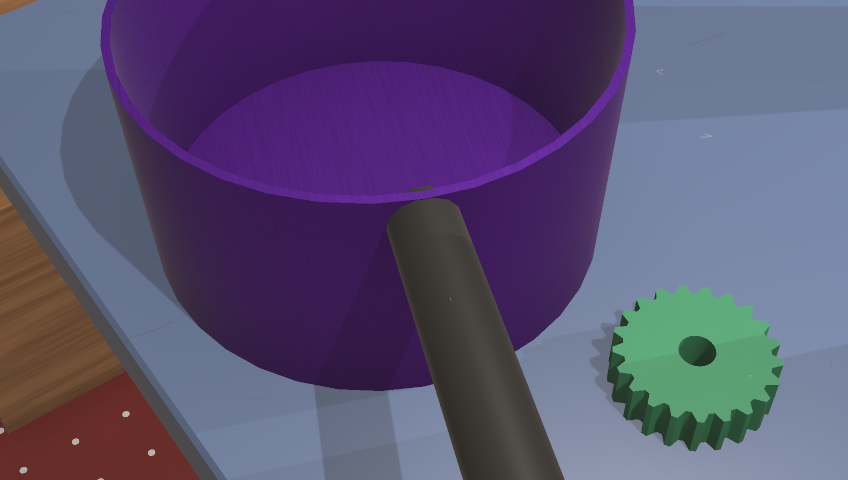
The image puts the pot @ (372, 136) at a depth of 49.9 cm.
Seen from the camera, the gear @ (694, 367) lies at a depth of 41.0 cm.
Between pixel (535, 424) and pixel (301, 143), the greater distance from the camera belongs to pixel (301, 143).
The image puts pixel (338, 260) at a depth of 37.2 cm.
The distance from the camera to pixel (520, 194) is 36.9 cm.
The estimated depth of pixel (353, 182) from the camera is 48.3 cm.
